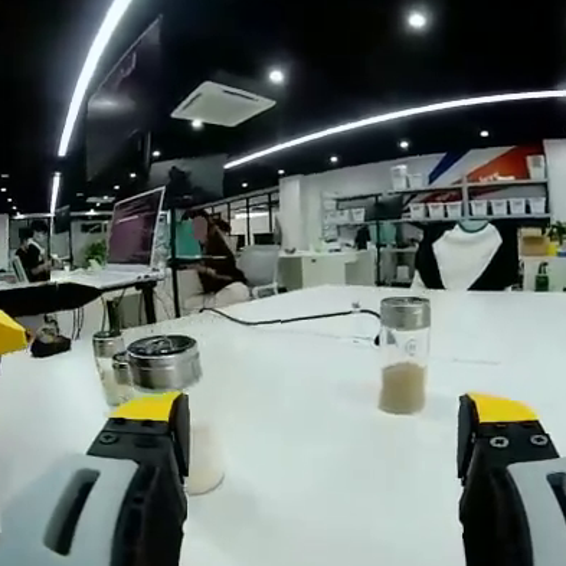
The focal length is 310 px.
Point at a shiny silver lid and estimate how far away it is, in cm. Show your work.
Location: (402, 311)
Endpoints: (380, 313), (429, 313)
Apparent size = 429 - 380 = 49 px
Actual size: about 5.0 cm
Depth = focal length * actual size / apparent size = 310 * 5.0 / 49 = 31.6 cm
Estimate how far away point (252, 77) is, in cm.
291.5
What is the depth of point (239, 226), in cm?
600.0
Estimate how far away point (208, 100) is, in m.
2.764
